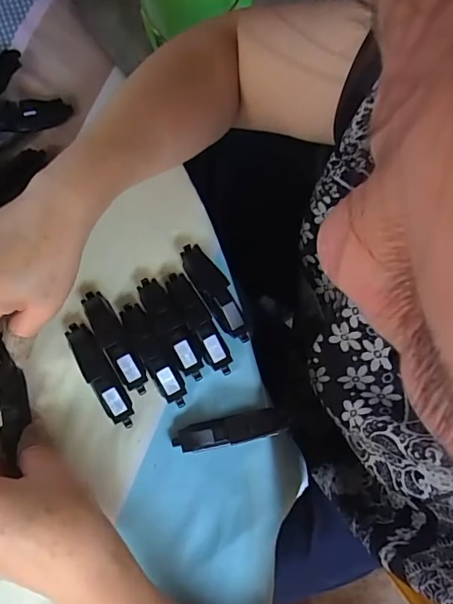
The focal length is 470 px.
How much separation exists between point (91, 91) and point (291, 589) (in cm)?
59.1

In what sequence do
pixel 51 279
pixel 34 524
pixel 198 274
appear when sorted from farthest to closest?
pixel 198 274
pixel 51 279
pixel 34 524

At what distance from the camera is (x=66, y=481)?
0.26 metres

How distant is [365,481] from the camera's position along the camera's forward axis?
38.3cm

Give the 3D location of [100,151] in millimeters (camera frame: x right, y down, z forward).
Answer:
(-81, -95, 299)

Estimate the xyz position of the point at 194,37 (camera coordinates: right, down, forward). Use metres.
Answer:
(-0.025, -0.196, 0.360)

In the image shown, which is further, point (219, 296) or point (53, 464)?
point (219, 296)

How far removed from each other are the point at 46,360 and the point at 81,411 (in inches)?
1.78

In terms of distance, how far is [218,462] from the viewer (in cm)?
32.2

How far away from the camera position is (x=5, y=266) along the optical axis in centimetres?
26.4

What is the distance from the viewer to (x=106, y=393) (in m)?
0.31

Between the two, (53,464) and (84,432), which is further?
(84,432)

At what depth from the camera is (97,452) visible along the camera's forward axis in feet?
1.04

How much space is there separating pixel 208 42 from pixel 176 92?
0.151 feet

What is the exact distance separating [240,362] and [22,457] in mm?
160

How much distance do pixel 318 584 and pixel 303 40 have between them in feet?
1.93

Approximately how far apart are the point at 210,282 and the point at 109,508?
0.566 feet

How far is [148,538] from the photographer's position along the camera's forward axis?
0.30 m

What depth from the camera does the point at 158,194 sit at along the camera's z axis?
36.6cm

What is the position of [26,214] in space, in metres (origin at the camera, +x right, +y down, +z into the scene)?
(-0.121, -0.052, 0.277)

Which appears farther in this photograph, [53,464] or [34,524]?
[53,464]

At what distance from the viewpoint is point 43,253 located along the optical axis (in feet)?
0.90

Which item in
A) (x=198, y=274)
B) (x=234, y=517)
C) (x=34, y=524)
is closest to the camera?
(x=34, y=524)
